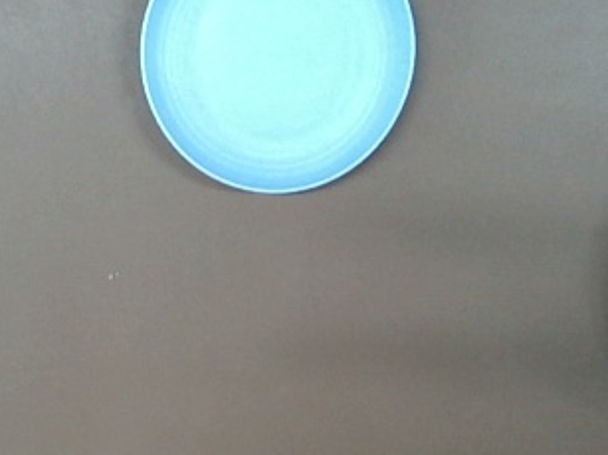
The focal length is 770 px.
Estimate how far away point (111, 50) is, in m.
0.58
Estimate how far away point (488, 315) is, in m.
0.63
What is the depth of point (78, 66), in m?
0.58
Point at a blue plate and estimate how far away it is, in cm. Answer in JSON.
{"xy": [276, 52], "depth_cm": 57.0}
